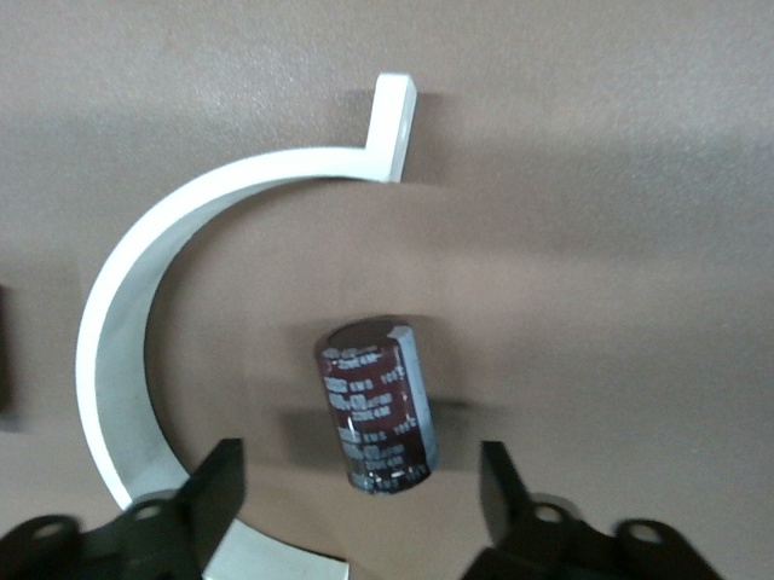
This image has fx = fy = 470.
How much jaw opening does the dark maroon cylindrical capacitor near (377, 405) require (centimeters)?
2.9
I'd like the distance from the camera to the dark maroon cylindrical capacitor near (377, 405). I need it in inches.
5.2
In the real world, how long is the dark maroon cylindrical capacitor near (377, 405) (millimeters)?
52
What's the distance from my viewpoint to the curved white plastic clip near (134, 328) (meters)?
0.154
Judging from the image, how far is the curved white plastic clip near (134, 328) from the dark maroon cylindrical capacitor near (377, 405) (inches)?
3.4
